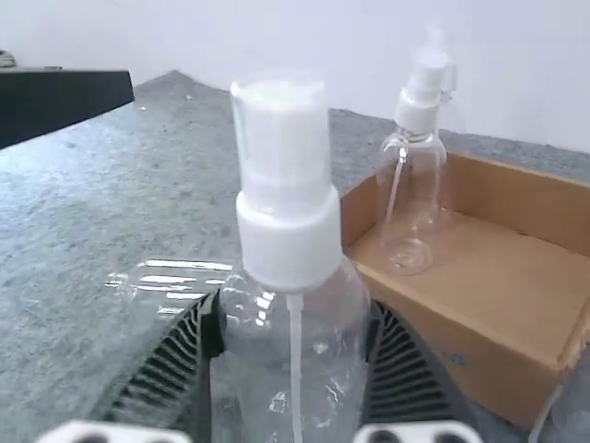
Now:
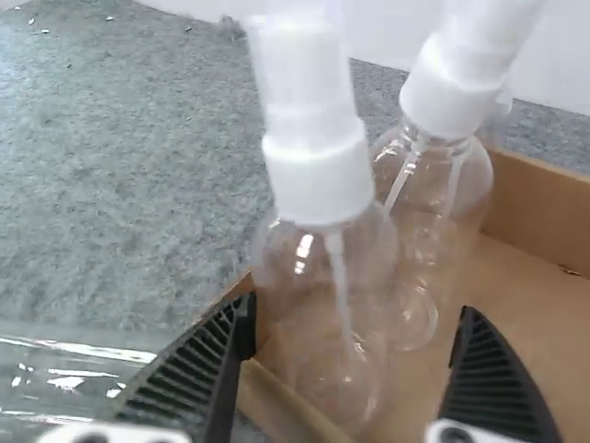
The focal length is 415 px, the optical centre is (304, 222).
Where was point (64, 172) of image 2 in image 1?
[174, 194]
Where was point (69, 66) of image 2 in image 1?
[164, 130]
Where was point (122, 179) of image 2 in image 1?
[212, 196]
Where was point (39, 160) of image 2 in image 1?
[155, 188]
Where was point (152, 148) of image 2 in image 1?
[227, 177]
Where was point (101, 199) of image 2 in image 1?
[201, 208]
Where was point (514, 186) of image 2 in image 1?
[473, 180]
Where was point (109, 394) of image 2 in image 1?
hidden
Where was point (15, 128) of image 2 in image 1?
[134, 170]
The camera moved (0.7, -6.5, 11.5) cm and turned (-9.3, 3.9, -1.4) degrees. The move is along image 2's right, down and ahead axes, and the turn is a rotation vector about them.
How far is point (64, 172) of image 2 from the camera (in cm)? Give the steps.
Match in image 1: (174, 194)
Lens distortion: small
Without the rotation = (174, 194) rotated by (9.3, -3.9, 1.4) degrees = (140, 120)
Parallax in x = 140 - 64 = 76 px
Pixels from centre = 140 - 304 = -164 px
Depth = (focal length × move right - pixels from centre × move ahead) / parallax = (415 × 0.7 - (-164) × 11.5) / 76 = (290.5 - (-1886)) / 76 = 2176.5 / 76 = 28.6 cm
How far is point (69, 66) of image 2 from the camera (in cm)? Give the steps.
Match in image 1: (164, 130)
Lens distortion: small
Without the rotation = (164, 130) rotated by (9.3, -3.9, 1.4) degrees = (127, 48)
Parallax in x = 127 - 69 = 58 px
Pixels from centre = 127 - 304 = -177 px
Depth = (focal length × move right - pixels from centre × move ahead) / parallax = (415 × 0.7 - (-177) × 11.5) / 58 = (290.5 - (-2035.5)) / 58 = 2326 / 58 = 40.1 cm
